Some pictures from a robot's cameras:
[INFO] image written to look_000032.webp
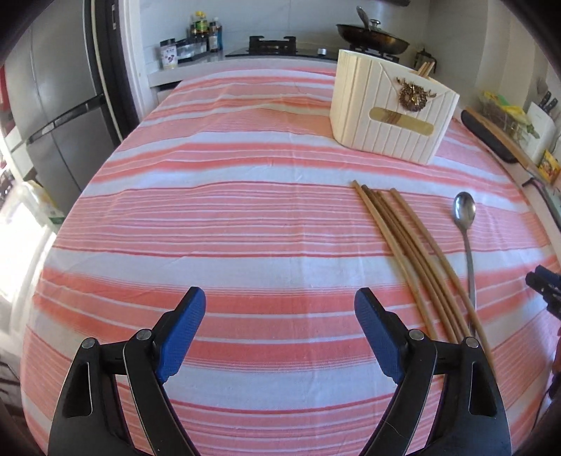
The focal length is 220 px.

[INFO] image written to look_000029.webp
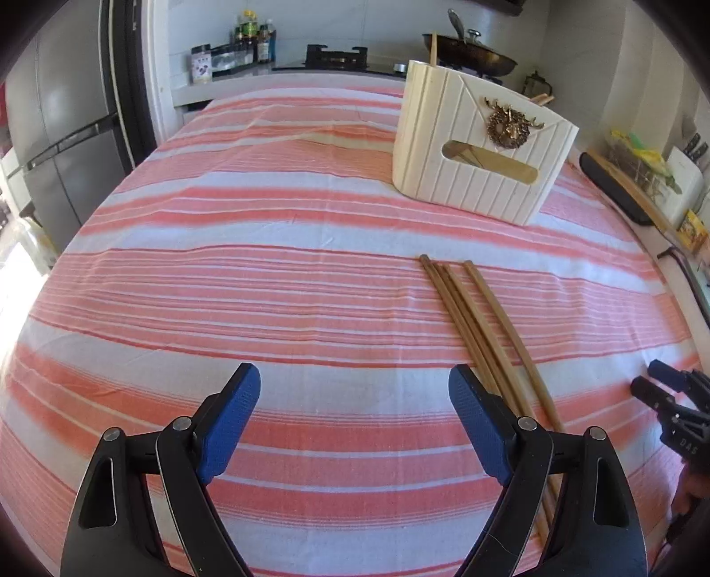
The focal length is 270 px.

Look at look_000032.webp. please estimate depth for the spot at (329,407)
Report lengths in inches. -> 3.7
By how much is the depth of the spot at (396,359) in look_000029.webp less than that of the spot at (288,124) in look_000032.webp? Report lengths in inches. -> 5.8
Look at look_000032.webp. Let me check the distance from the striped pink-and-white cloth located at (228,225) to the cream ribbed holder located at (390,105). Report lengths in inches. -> 8.8
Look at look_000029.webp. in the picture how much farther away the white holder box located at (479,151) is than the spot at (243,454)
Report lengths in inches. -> 3.4
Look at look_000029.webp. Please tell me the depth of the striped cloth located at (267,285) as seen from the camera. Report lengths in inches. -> 6.3
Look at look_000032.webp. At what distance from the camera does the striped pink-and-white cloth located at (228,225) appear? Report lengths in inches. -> 6.8
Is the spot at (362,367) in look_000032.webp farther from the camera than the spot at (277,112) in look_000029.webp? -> No
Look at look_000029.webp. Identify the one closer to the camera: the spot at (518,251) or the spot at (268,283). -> spot at (268,283)
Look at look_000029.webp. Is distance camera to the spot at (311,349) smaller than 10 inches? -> Yes
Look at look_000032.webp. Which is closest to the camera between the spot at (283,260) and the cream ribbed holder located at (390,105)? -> spot at (283,260)
